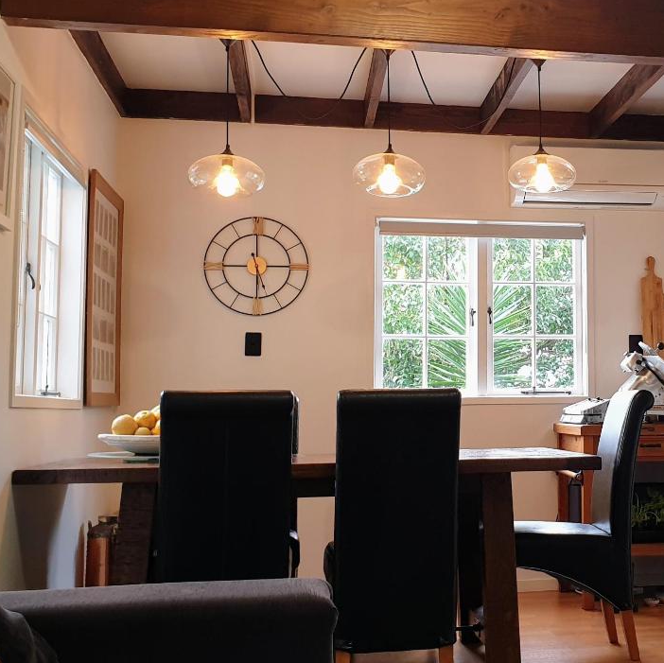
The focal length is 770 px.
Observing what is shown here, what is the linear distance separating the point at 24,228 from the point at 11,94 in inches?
19.3

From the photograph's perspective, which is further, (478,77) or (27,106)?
(478,77)

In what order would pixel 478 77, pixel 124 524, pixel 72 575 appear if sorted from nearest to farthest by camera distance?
pixel 124 524
pixel 72 575
pixel 478 77

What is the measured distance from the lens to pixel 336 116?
4193 mm

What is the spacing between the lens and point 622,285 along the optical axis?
14.3 feet

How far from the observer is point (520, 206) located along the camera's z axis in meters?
4.29

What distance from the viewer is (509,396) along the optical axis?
13.9ft

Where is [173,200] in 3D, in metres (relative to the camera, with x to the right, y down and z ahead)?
(-0.84, -0.70, 4.12)

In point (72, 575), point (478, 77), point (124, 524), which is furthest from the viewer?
point (478, 77)

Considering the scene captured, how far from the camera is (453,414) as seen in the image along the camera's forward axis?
7.51ft

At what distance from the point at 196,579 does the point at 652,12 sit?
96.5 inches

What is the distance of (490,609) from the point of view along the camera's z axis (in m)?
2.61

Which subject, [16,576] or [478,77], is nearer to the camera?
[16,576]

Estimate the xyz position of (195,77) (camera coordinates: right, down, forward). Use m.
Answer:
(-0.69, -1.28, 3.90)

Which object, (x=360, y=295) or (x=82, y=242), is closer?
(x=82, y=242)

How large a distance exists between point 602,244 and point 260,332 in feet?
6.55

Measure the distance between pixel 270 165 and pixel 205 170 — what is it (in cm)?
133

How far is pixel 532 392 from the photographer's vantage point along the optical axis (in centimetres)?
432

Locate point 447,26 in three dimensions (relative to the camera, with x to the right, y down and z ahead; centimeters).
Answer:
(40, -104, 262)

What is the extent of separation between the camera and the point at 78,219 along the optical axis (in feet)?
10.8

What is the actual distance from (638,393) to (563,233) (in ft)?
5.68

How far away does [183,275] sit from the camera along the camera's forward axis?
13.4ft

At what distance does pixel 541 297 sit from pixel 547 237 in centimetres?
34
